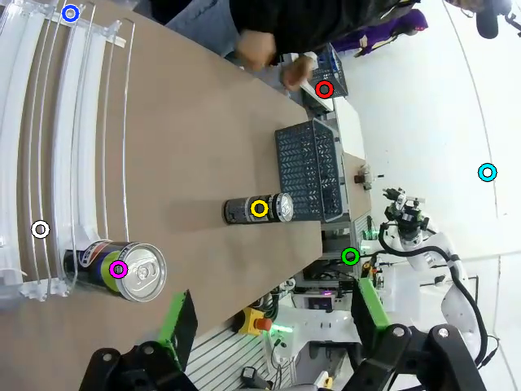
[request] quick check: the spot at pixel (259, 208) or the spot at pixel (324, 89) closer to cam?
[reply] the spot at pixel (259, 208)
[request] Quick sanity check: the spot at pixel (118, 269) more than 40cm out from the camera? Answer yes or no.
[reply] no
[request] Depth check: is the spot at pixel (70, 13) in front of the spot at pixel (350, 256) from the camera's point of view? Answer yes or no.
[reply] yes
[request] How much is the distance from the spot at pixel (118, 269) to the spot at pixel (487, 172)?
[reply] roughly 456.1cm
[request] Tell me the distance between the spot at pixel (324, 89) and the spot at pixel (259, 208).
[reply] roughly 123.6cm
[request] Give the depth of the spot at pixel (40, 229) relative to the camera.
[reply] roughly 27.7cm
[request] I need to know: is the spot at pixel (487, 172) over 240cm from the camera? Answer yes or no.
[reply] yes
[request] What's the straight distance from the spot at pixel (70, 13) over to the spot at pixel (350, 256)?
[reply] roughly 266.5cm
